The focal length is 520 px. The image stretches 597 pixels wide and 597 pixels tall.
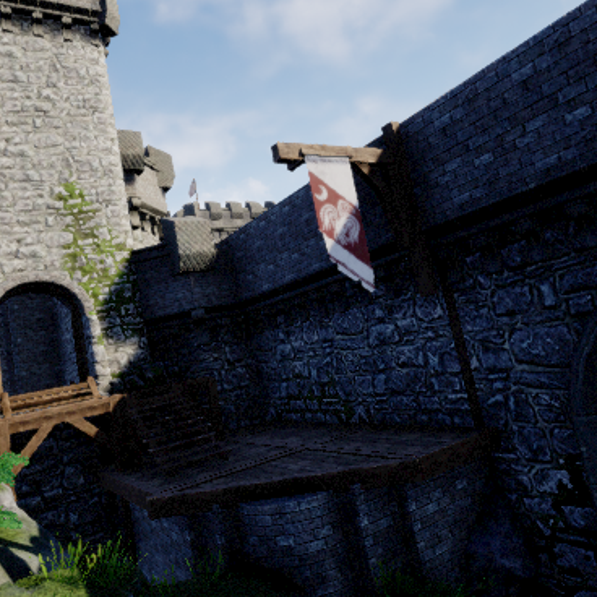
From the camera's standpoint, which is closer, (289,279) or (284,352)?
(289,279)

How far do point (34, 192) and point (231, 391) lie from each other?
9.67m

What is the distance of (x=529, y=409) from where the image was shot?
34.6ft

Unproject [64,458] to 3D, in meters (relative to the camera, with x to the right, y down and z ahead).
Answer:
(-7.04, 4.75, 15.66)

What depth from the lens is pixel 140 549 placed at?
14146 mm

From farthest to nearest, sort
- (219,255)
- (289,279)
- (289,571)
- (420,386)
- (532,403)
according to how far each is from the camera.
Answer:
(219,255)
(289,279)
(420,386)
(532,403)
(289,571)

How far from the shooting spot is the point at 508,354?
1077 cm

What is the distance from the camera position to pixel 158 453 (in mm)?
13030

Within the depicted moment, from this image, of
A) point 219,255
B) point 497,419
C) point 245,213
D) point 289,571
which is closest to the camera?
point 289,571

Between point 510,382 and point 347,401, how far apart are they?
5456 mm

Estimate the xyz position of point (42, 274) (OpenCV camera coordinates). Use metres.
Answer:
(-8.39, -0.80, 16.81)

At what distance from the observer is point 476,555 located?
10560 mm

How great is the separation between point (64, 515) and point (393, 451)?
10.3 meters

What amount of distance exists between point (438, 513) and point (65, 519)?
35.5 ft

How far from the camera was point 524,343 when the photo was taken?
1044cm

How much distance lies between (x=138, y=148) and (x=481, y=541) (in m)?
20.4

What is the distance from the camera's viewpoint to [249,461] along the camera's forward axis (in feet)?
41.3

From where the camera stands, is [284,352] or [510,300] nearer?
[510,300]

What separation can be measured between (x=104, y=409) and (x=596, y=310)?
12.3m

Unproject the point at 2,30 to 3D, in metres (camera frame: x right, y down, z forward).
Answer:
(-10.33, -9.37, 17.40)

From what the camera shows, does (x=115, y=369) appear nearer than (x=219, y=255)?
Yes

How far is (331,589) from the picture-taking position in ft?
31.8

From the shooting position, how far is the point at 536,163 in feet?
30.4
